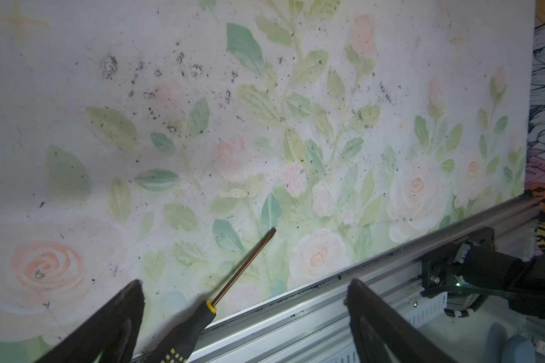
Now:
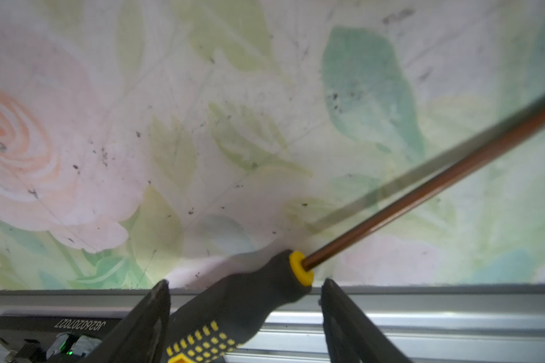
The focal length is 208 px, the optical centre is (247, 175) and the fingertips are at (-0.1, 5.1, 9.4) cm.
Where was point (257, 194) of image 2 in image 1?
[191, 276]
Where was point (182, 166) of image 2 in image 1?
[157, 269]
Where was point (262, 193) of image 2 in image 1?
[193, 275]
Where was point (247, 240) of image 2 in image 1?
[185, 302]
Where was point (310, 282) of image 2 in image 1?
[215, 312]
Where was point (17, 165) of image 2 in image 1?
[45, 286]
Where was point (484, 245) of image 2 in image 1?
[270, 280]
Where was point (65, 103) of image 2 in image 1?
[103, 248]
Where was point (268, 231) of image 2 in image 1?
[195, 294]
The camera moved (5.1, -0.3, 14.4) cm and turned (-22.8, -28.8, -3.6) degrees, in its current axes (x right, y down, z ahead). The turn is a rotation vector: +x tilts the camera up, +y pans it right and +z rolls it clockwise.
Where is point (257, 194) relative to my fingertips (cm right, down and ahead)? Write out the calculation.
In image 1: (191, 276)
Lens distortion: small
With the camera's turn undone = (191, 276) rotated by (22.8, 28.8, 3.6) degrees = (296, 184)
Disparity in x = 296 - 257 = 39 px
Pixels from centre = 296 - 247 = 49 px
Depth = (focal length * move right - pixels from centre * move ahead) / disparity = (208 * 5.1 - 49 * 14.4) / 39 = (1060.8 - 705.6) / 39 = 355.2 / 39 = 9.1 cm
Right of the camera = (x - centre x) * depth / focal length = (257 - 247) * 9.1 / 208 = 0.4 cm
Down from the camera = (y - centre y) * depth / focal length = (194 - 175) * 9.1 / 208 = 0.8 cm
Offset = (right, down, depth) - fingertips = (0.4, 0.8, 9.1) - (-0.1, 5.1, 9.4) = (0.5, -4.3, -0.3) cm
Would the fingertips close on that exact spot? no
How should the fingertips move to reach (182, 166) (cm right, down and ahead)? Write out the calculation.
In image 1: (157, 269)
Lens distortion: small
With the camera's turn undone = (157, 269) rotated by (22.8, 28.8, 3.6) degrees = (268, 174)
Disparity in x = 268 - 182 = 86 px
Pixels from centre = 268 - 247 = 21 px
Depth = (focal length * move right - pixels from centre * move ahead) / disparity = (208 * 5.1 - 21 * 14.4) / 86 = (1060.8 - 302.4) / 86 = 758.4 / 86 = 8.8 cm
Right of the camera = (x - centre x) * depth / focal length = (182 - 247) * 8.8 / 208 = -2.8 cm
Down from the camera = (y - centre y) * depth / focal length = (166 - 175) * 8.8 / 208 = -0.4 cm
Offset = (right, down, depth) - fingertips = (-2.8, -0.4, 8.8) - (-0.1, 5.1, 9.4) = (-2.7, -5.5, -0.6) cm
Would the fingertips close on that exact spot? no
